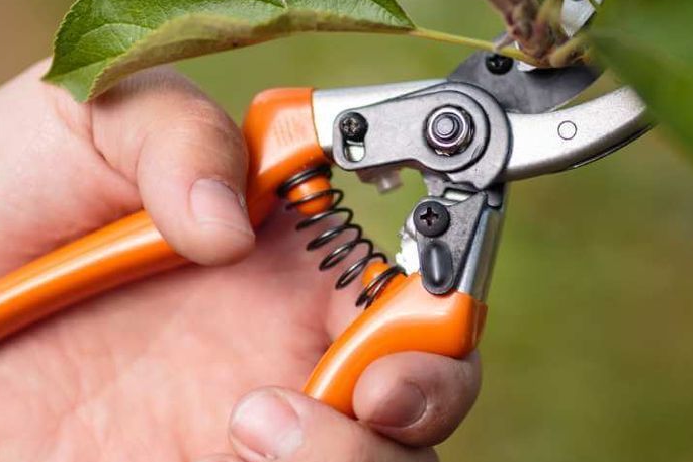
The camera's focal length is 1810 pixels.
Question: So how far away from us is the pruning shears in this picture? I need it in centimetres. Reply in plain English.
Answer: The camera is separated from the pruning shears by 43.8 cm.

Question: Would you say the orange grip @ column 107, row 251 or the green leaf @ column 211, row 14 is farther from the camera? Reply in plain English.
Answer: Out of the orange grip @ column 107, row 251 and the green leaf @ column 211, row 14, the one further from the camera is the orange grip.

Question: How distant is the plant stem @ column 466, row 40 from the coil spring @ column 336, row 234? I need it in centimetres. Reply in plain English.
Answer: The distance of the coil spring @ column 336, row 234 from the plant stem @ column 466, row 40 is about 8.0 cm.

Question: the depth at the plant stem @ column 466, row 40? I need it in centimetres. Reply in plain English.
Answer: Looking through the camera, the plant stem @ column 466, row 40 is about 37.2 cm away.

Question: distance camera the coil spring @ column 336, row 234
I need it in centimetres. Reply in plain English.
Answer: Along the camera's viewing axis, the coil spring @ column 336, row 234 is 43.3 cm out.

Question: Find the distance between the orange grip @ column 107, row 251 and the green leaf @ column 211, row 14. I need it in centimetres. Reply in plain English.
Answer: distance from the orange grip @ column 107, row 251 to the green leaf @ column 211, row 14 is roughly 11.3 cm

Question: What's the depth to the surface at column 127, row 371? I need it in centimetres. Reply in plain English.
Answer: The estimated depth of the surface at column 127, row 371 from the camera is 51.9 cm.

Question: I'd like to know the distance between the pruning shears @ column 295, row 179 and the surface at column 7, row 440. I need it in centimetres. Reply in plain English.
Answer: The distance from the pruning shears @ column 295, row 179 to the surface at column 7, row 440 is 12.9 cm.

